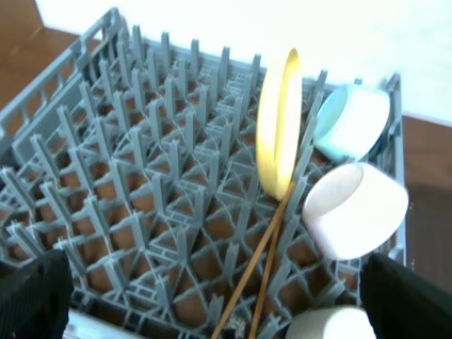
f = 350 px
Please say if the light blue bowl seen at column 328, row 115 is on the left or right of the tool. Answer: Right
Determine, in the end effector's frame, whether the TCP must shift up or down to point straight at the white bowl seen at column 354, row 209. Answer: Down
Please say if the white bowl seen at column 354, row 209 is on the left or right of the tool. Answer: Right
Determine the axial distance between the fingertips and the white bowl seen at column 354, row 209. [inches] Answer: 8.3 inches
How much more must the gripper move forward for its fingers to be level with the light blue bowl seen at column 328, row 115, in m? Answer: 0.372 meters
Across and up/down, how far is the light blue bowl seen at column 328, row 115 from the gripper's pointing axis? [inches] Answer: Right by 5.9 inches / down by 3.8 inches
